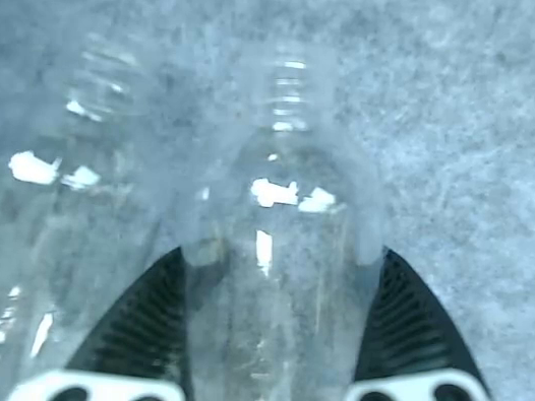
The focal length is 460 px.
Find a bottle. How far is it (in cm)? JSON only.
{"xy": [284, 249], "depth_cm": 11.1}
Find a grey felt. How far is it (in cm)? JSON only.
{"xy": [467, 22], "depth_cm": 10.0}
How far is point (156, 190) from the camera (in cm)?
11.4
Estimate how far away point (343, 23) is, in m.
0.101
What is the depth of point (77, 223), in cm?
11.8
